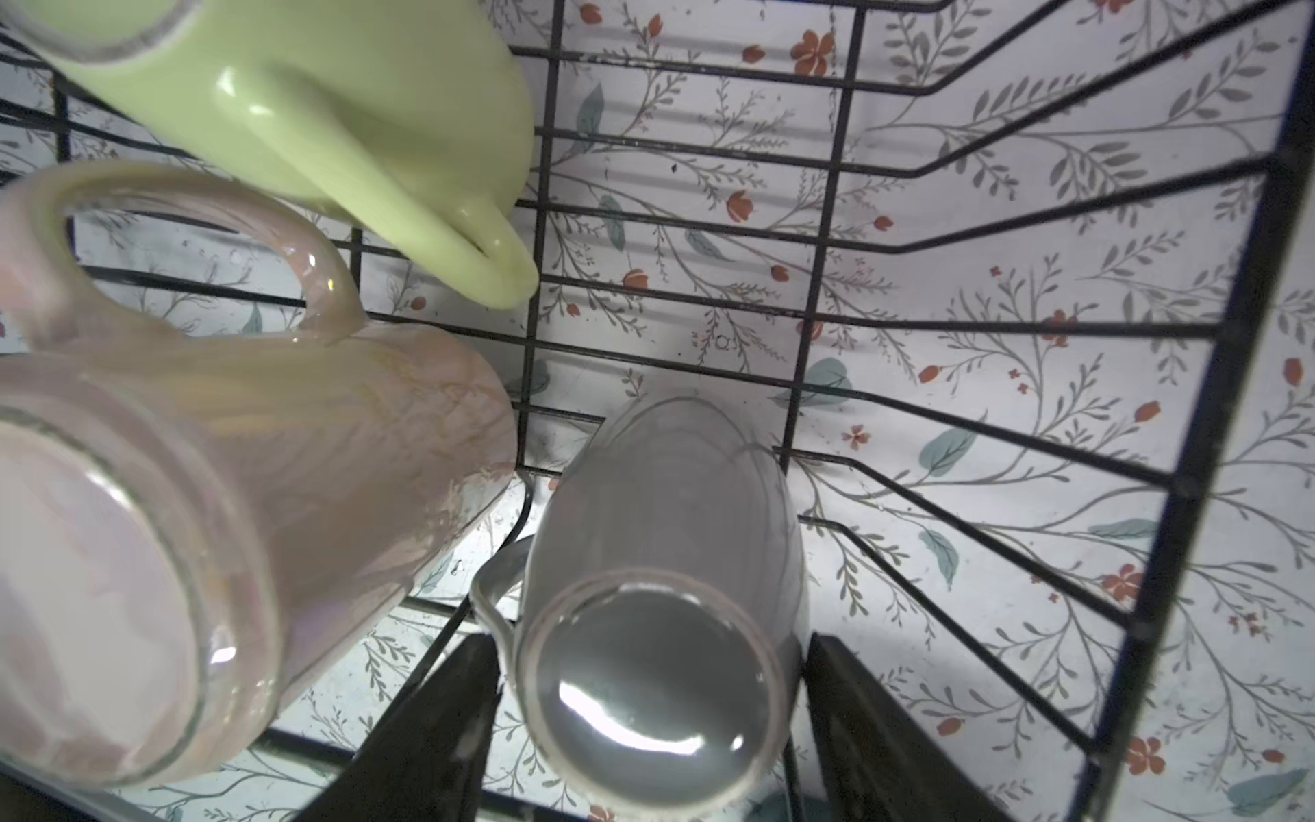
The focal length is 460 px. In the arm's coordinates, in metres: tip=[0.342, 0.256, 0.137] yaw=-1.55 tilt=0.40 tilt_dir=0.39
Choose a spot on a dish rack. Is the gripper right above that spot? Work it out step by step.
Dish rack: pixel (870, 738)
Going straight down, the gripper lands at: (648, 661)
Gap right in the picture ≈ 0.037 m
Gap up in the picture ≈ 0.005 m, ignoring height (the point only appears below the landing spot because of the viewpoint)
Picture right, in the arm's axes = (cos(yaw), sin(yaw)) = (cos(-1.55), sin(-1.55)) = (0.021, -1.000)
Picture up, in the arm's axes = (-sin(yaw), cos(yaw)) = (1.000, 0.021)
Move = gap right * picture right + gap up * picture up = 0.037 * (0.021, -1.000) + 0.005 * (1.000, 0.021) = (0.006, -0.037) m
Goal = tip + move = (0.342, 0.256) + (0.006, -0.037) = (0.348, 0.219) m
Length of the move = sqrt(0.006^2 + (-0.037)^2) = 0.037 m
Lined up (within 0.02 m)? 0.037 >= 0.02, so no
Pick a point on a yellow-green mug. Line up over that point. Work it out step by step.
Yellow-green mug: pixel (363, 107)
Going straight down, the gripper lands at: (648, 661)
Gap right in the picture ≈ -0.066 m
Gap up in the picture ≈ 0.110 m
Picture right, in the arm's axes = (cos(yaw), sin(yaw)) = (cos(-1.55), sin(-1.55)) = (0.021, -1.000)
Picture up, in the arm's axes = (-sin(yaw), cos(yaw)) = (1.000, 0.021)
Move = gap right * picture right + gap up * picture up = -0.066 * (0.021, -1.000) + 0.110 * (1.000, 0.021) = (0.109, 0.068) m
Goal = tip + move = (0.342, 0.256) + (0.109, 0.068) = (0.451, 0.324) m
Length of the move = sqrt(0.109^2 + 0.068^2) = 0.128 m
Lined up already (within 0.02 m)? 0.128 >= 0.02, so no
